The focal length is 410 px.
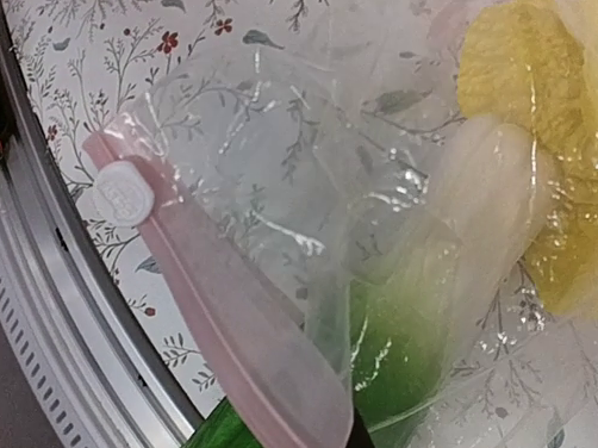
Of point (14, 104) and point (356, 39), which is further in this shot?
point (14, 104)

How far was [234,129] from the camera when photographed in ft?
0.80

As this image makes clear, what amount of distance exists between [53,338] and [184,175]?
0.17 m

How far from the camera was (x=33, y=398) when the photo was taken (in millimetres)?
272

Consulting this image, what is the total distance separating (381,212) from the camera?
21.1 centimetres

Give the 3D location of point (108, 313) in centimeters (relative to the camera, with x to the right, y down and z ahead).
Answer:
(-13.2, 6.2, 25.6)

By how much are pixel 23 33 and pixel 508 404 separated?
0.53 metres

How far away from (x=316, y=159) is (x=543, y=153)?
0.405ft

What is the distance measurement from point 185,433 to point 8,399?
0.20 m

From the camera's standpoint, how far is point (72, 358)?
0.26m

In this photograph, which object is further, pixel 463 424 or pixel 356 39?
pixel 356 39

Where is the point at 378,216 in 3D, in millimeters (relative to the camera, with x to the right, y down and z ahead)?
(42, -4, 211)

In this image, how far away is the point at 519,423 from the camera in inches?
6.92

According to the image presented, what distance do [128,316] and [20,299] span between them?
12.5 centimetres

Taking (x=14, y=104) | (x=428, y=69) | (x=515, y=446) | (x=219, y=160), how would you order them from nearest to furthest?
(x=515, y=446)
(x=428, y=69)
(x=219, y=160)
(x=14, y=104)

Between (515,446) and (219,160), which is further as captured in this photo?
(219,160)

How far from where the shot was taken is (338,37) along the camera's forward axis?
0.757 feet

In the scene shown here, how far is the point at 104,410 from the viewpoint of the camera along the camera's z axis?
0.817 ft

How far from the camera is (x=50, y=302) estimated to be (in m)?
0.27

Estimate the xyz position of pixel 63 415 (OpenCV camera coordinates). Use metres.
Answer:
(-0.187, 0.150, 0.260)

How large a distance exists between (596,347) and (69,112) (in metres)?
0.40

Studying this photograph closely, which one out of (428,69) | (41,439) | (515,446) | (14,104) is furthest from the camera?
(14,104)

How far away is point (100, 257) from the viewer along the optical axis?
265 mm
